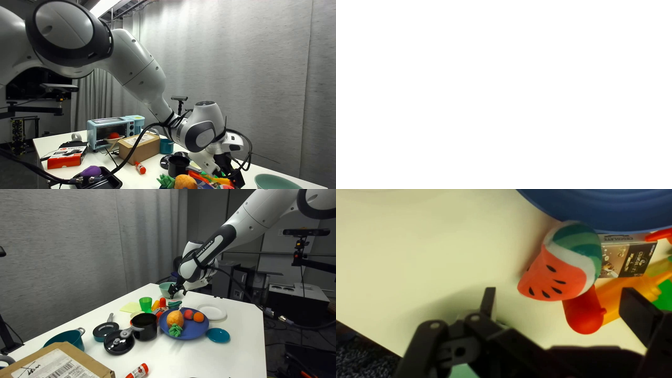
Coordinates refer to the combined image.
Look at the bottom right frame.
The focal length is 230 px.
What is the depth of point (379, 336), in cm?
35.8
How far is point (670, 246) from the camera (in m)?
0.249
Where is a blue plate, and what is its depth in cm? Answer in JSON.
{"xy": [593, 205], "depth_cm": 19.7}
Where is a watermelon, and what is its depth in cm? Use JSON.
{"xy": [561, 265], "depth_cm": 17.3}
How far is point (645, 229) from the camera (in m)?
0.192
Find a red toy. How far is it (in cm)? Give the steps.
Pixel: (585, 317)
Edges: (566, 321), (600, 305)
Size in pixels = √((600 - 566)² + (321 - 305)²) = 38 px
True size ≈ 4.1 cm
Depth = focal length · true size / size in pixels = 230 · 4.1 / 38 = 24.8 cm
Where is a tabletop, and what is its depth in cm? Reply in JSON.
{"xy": [436, 255], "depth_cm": 25.1}
